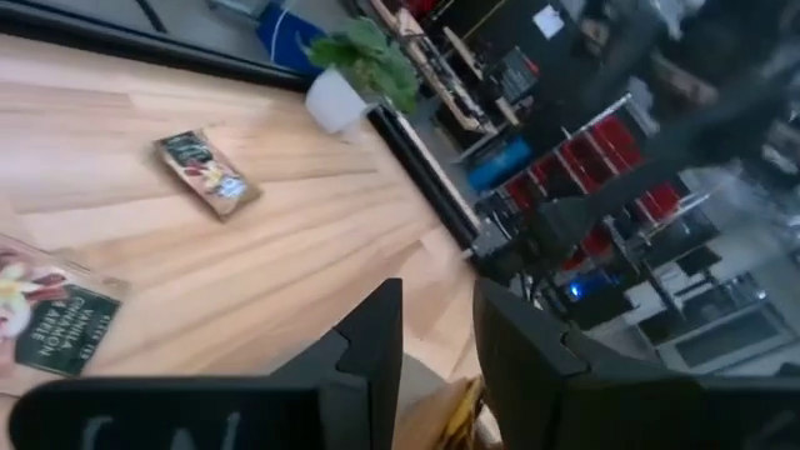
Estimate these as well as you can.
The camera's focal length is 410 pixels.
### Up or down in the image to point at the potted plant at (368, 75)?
up

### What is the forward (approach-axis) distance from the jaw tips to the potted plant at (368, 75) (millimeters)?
411 mm

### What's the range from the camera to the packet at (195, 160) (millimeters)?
312 mm

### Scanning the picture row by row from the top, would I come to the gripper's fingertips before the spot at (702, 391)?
yes

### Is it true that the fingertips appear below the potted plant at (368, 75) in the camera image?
yes

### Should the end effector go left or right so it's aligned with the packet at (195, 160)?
left

